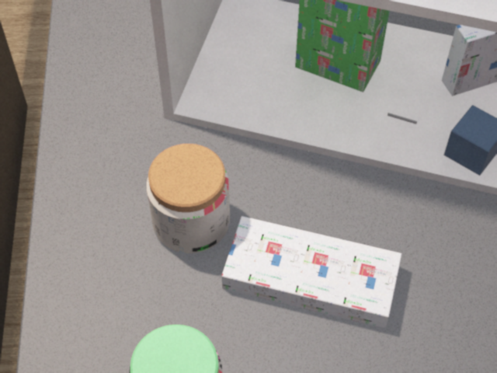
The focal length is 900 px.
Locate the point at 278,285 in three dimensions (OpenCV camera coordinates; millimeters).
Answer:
(31, 103, 940)

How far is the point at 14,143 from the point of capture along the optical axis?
1926 mm

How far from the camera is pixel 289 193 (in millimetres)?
1038

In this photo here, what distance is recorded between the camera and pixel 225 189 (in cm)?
94.6

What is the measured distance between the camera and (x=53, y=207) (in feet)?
3.372

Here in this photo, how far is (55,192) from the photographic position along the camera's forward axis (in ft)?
3.410

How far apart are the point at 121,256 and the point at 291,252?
188 mm

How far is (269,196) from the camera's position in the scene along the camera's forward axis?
1036mm

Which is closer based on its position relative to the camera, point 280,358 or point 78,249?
point 280,358

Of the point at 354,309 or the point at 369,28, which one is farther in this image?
the point at 369,28

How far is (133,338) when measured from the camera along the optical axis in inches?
36.89

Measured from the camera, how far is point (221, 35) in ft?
3.804

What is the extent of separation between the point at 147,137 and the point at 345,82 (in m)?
0.251

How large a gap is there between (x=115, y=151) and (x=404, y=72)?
0.370 m

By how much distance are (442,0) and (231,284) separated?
35.9cm

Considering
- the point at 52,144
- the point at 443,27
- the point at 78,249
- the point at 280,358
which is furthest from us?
the point at 443,27

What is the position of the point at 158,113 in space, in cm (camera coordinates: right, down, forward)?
(-11.1, -8.9, 110.4)

